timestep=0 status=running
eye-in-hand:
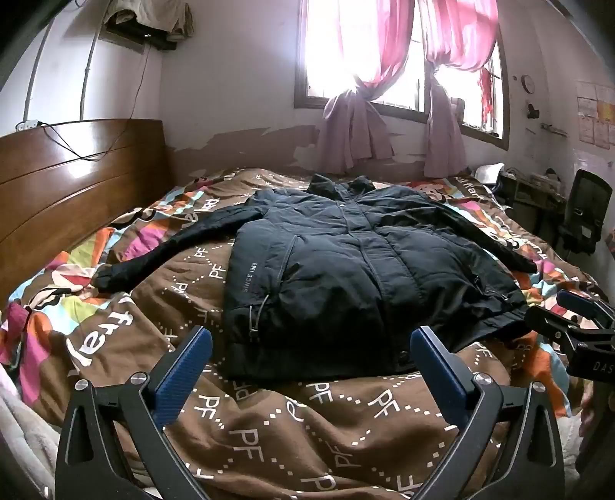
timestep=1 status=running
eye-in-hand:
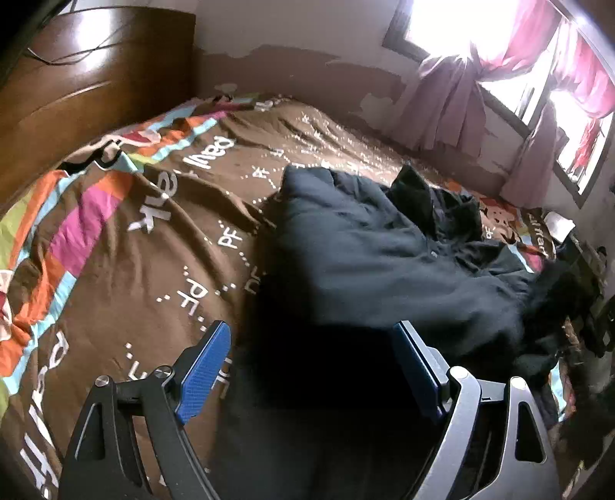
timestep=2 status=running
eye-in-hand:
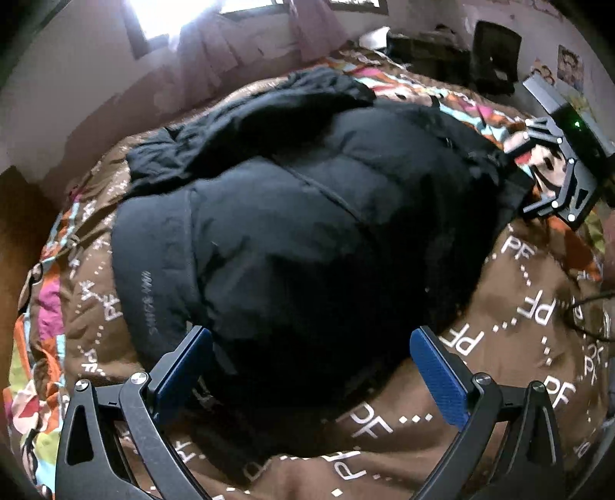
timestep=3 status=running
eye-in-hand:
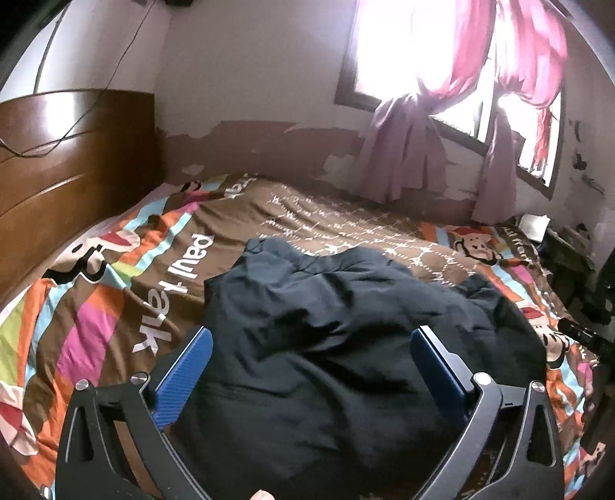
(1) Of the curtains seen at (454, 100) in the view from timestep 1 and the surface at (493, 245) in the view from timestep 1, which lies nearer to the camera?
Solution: The surface at (493, 245) in the view from timestep 1
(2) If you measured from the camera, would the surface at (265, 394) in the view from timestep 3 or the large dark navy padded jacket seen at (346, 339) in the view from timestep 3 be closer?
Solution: The surface at (265, 394) in the view from timestep 3
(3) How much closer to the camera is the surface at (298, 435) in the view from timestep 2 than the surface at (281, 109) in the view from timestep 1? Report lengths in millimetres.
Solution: 497 millimeters
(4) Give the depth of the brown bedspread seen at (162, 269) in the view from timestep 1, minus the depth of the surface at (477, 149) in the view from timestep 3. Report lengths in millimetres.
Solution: -728 millimeters
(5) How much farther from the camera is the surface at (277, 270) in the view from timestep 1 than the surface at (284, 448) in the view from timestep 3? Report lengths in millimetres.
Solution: 91 millimeters
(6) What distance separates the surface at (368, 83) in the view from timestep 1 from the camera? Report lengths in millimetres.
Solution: About 795 millimeters
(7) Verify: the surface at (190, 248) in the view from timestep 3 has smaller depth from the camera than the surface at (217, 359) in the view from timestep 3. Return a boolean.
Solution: False
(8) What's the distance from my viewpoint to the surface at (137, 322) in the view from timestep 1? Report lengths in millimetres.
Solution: About 168 millimeters
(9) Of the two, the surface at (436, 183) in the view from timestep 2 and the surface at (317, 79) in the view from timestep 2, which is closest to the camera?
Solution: The surface at (436, 183) in the view from timestep 2
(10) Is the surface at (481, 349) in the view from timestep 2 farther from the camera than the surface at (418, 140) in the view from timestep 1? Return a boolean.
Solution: False
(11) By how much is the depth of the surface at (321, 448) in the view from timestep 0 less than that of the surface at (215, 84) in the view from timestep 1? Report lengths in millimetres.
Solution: 717 millimeters
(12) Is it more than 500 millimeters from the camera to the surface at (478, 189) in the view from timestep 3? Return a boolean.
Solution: True
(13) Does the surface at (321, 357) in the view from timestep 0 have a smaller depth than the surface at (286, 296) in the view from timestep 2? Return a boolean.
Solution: False
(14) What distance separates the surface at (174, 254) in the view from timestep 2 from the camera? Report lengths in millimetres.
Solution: About 180 millimeters
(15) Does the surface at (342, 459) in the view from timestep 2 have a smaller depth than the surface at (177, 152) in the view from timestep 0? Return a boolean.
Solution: True
